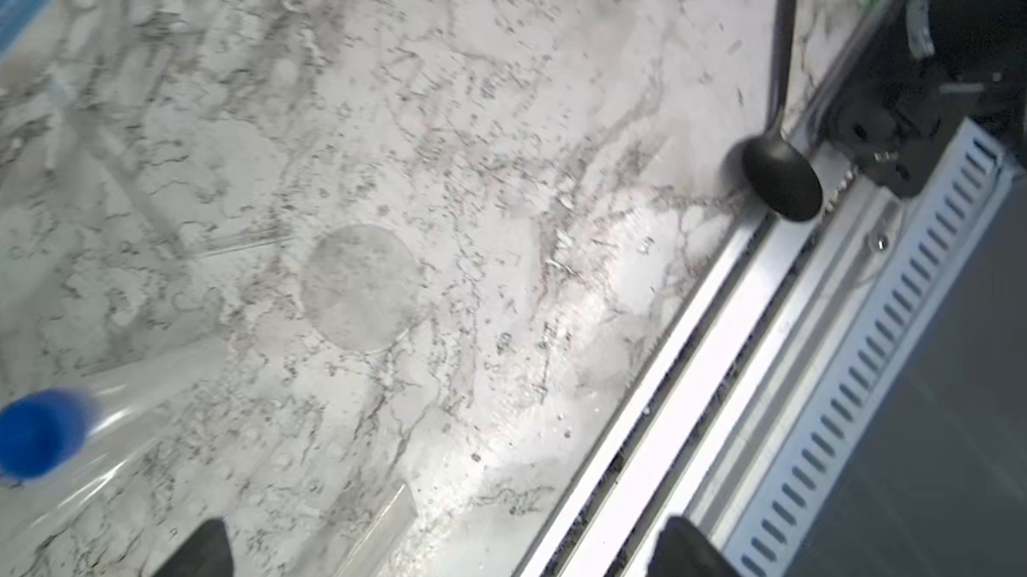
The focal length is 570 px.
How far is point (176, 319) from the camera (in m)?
0.28
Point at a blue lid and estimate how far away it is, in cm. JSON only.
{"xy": [39, 431], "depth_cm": 11.7}
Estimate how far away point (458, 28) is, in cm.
30.8
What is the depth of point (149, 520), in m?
0.27
